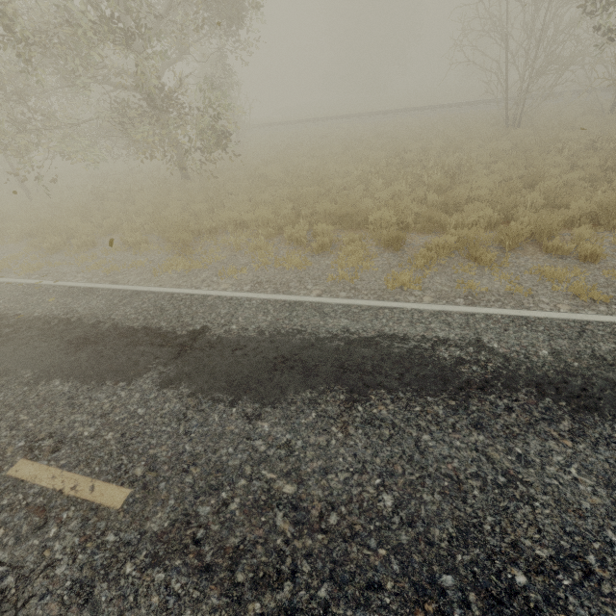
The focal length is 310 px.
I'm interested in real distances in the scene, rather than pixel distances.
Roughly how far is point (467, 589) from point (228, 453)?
87.8 inches

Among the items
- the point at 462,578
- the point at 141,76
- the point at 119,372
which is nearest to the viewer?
the point at 462,578

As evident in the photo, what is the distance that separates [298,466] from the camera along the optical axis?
299 centimetres

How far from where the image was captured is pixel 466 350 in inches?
159

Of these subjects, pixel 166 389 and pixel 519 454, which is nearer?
pixel 519 454

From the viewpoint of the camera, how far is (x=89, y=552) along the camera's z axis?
258 cm

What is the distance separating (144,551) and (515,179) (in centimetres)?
1185

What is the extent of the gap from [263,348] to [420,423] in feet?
7.51

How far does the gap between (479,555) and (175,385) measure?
141 inches

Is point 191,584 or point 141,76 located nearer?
point 191,584

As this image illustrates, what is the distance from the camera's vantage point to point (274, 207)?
945cm

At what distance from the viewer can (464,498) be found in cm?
262

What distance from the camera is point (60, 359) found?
472 cm

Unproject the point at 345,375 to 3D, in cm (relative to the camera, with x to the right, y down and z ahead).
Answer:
(47, 85, 388)

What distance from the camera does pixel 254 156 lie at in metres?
17.7

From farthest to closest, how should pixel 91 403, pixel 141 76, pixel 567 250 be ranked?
pixel 141 76 > pixel 567 250 > pixel 91 403

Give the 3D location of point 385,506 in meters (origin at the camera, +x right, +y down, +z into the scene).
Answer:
(0.66, 1.69, 2.62)

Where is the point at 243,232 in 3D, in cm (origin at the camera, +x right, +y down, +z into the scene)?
(-190, -224, 912)

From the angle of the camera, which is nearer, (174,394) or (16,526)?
(16,526)

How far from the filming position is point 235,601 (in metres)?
2.24

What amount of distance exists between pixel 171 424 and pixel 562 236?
8384mm

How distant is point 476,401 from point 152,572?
339cm

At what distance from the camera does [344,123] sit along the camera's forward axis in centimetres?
2469
